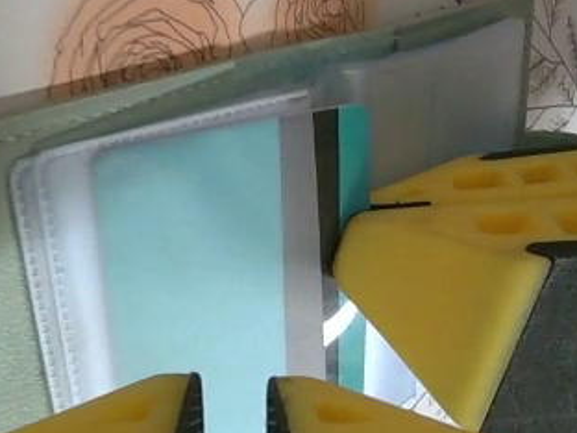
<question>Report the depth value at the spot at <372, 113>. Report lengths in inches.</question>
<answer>6.1 inches.</answer>
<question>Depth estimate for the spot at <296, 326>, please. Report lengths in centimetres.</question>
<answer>15.4 centimetres.</answer>
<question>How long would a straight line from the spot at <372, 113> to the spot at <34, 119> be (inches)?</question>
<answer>3.0 inches.</answer>
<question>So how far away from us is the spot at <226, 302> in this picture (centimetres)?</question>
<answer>13.9 centimetres.</answer>
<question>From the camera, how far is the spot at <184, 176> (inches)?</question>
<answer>4.9 inches.</answer>
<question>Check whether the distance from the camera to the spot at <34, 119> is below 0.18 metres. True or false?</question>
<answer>True.</answer>
